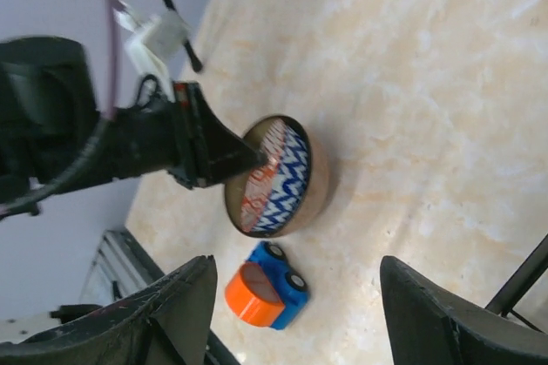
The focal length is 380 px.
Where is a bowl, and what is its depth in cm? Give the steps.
Location: (275, 195)
Edges: (258, 237), (301, 125)
Apparent size = sqrt((301 - 258)^2 + (237 - 125)^2) = 120 px
Real size: about 11.8 cm
Depth = focal length * real size / apparent size = 380 * 11.8 / 120 = 37.4 cm
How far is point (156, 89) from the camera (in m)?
0.326
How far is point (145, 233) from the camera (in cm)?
66.4
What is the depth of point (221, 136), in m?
0.377
